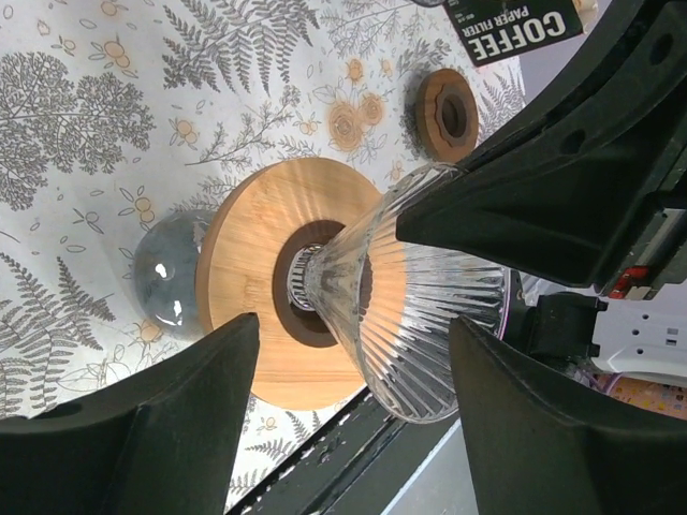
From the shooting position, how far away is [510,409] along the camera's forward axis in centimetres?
8.8

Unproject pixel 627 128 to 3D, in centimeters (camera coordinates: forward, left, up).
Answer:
(12.8, -8.1, 3.7)

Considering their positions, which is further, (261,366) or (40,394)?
(40,394)

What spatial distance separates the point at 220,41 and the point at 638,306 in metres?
0.442

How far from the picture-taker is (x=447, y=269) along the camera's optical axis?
216mm

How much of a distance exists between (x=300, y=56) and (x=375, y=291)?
246 mm

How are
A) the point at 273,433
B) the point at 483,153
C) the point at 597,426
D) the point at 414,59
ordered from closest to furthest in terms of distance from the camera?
1. the point at 597,426
2. the point at 483,153
3. the point at 273,433
4. the point at 414,59

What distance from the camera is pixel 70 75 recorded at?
27.4cm

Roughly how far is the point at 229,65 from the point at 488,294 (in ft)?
0.840

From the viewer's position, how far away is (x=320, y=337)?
0.721 feet

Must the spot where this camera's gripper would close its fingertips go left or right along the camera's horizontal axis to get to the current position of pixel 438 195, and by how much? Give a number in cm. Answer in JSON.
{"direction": "right", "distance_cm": 3.4}

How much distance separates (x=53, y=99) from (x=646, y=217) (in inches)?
11.87

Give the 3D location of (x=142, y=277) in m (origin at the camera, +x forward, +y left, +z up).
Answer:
(0.302, 0.130, -0.013)

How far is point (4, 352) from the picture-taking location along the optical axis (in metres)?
0.255

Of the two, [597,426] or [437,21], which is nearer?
[597,426]

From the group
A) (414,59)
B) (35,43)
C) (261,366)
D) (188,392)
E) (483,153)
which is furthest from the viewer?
(414,59)

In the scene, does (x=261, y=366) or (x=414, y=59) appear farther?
(x=414, y=59)

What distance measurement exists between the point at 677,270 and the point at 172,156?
0.956 feet

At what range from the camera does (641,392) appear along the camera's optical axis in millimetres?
631

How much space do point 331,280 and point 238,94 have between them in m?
0.226

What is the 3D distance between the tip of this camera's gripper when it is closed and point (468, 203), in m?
0.066

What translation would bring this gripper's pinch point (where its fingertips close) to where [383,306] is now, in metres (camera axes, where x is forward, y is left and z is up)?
(0.080, -0.017, -0.004)

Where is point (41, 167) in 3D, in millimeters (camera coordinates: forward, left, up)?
(265, 170, 51)

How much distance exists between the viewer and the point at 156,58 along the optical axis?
307mm

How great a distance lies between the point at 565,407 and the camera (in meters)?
0.074

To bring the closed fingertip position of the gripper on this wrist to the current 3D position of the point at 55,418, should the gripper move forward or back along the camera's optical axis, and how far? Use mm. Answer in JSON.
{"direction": "back", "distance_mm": 81}

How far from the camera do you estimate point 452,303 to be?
21.2 cm
